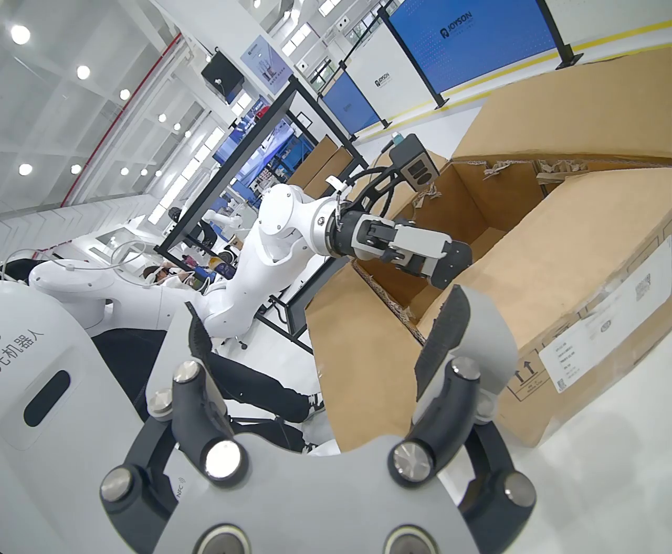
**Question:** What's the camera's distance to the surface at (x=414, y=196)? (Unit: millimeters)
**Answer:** 430mm

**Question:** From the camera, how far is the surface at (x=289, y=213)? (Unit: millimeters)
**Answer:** 344mm

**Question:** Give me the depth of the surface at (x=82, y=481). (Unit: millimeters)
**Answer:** 248mm

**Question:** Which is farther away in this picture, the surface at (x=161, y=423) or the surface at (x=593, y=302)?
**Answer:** The surface at (x=593, y=302)

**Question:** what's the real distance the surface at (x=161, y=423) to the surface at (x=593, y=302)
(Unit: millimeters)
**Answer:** 253mm

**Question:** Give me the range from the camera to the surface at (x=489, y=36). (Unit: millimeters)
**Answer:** 1717mm

